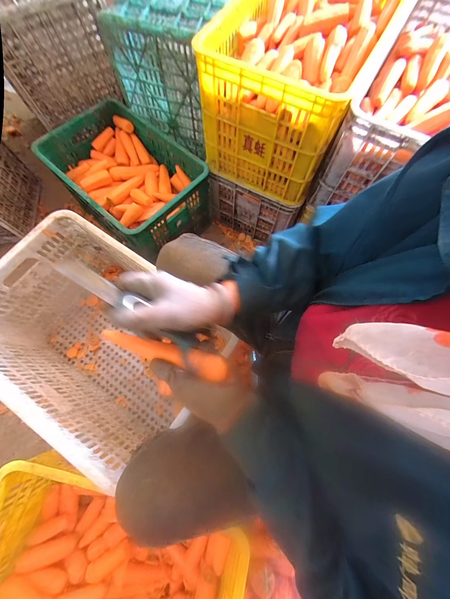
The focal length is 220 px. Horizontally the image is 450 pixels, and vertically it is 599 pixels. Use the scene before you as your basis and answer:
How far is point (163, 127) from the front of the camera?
0.930 m

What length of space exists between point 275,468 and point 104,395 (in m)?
0.714

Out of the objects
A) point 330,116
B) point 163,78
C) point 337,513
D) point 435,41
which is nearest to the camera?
point 337,513

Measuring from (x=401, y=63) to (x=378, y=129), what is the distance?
0.870ft

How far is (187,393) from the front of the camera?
0.886ft

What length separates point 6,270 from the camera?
1.997ft

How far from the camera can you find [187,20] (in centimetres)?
72.1

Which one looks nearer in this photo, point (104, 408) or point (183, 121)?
point (104, 408)

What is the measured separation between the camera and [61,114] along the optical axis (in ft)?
2.928

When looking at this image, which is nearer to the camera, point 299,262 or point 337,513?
point 337,513

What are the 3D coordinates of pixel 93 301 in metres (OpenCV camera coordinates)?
(-0.520, 0.008, 0.883)

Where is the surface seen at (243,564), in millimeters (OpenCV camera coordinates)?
(36, 504, 425)

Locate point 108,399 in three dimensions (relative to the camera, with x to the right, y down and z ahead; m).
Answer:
(-0.397, 0.341, 0.762)

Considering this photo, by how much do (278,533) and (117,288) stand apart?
0.334m

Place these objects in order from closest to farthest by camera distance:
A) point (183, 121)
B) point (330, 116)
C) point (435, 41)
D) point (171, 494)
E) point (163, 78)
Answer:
point (171, 494) < point (330, 116) < point (435, 41) < point (163, 78) < point (183, 121)

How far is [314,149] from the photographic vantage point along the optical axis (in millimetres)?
528

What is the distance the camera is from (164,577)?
0.589 meters

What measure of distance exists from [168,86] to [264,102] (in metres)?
0.479

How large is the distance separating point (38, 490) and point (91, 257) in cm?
70.0

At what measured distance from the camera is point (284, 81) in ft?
1.443

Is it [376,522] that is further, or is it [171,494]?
[171,494]

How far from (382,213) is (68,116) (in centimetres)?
124.2

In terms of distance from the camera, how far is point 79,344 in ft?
2.737
